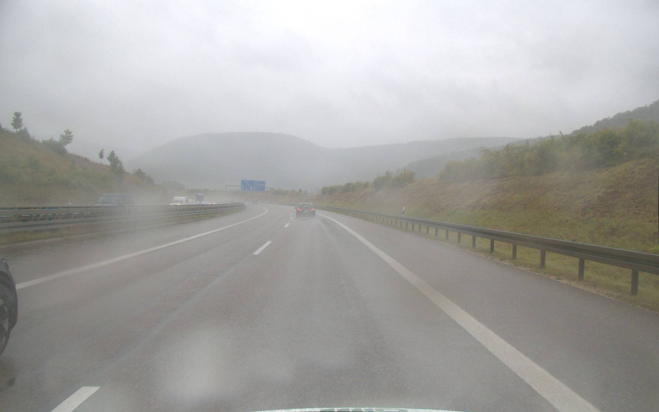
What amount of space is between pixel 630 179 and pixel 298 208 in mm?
31514

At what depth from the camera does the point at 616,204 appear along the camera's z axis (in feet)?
66.1

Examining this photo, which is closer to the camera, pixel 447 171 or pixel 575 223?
pixel 575 223

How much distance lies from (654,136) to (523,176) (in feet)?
40.8

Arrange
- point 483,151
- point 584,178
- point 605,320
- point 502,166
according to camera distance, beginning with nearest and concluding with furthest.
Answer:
point 605,320 → point 584,178 → point 502,166 → point 483,151

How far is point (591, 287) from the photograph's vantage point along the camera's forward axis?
10568 millimetres

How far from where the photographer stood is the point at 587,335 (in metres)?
6.55

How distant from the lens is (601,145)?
85.8 ft

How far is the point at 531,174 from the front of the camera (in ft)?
116

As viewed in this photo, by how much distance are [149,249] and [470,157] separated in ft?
126

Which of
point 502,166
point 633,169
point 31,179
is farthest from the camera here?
point 31,179

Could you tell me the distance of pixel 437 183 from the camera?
202ft

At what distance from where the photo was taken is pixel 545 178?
31.5 meters

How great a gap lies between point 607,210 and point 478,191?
20853mm

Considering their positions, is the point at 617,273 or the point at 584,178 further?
the point at 584,178

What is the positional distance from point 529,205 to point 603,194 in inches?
235

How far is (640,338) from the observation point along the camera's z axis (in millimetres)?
6310

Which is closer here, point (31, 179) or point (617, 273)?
point (617, 273)

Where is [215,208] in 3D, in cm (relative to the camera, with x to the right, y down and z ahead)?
(-1381, 66, 6395)

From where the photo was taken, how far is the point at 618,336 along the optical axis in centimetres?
645

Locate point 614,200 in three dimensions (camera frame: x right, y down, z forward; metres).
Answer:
(10.48, -0.08, 20.76)

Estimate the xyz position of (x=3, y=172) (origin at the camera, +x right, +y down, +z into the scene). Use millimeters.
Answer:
(-40171, -3503, 67093)

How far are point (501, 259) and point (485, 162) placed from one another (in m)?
29.4
